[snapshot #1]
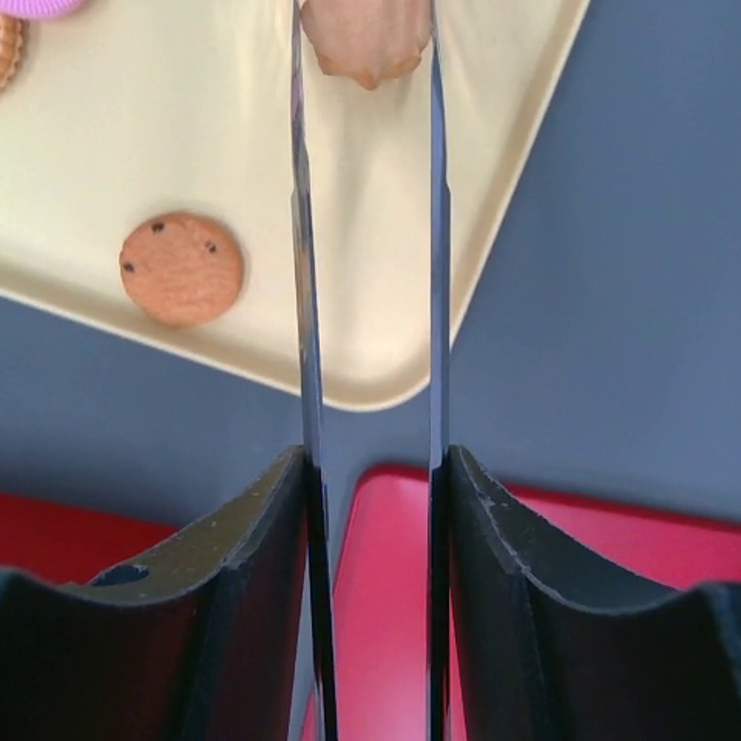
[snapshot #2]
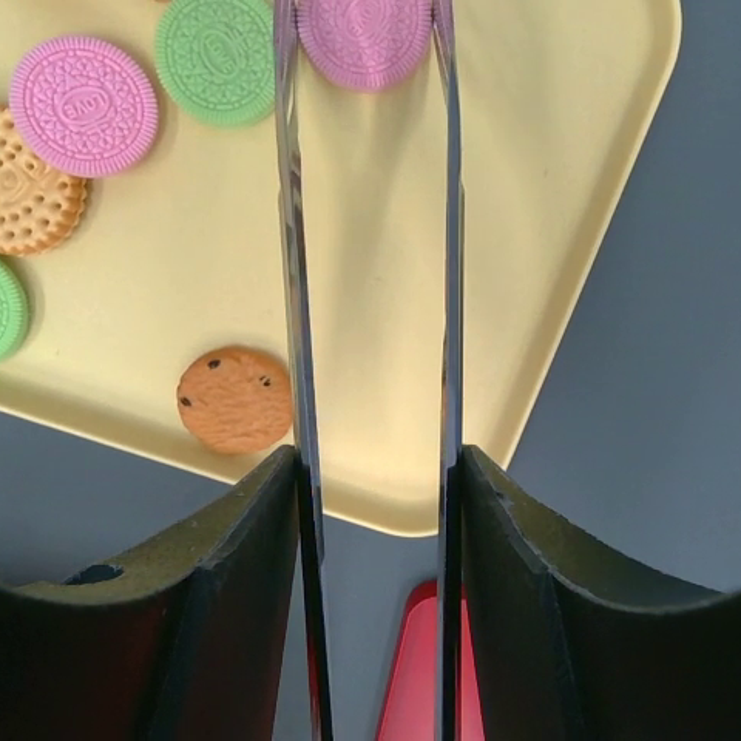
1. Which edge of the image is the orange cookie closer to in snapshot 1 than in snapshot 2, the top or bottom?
Top
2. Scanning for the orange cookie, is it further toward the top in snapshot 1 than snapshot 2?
Yes
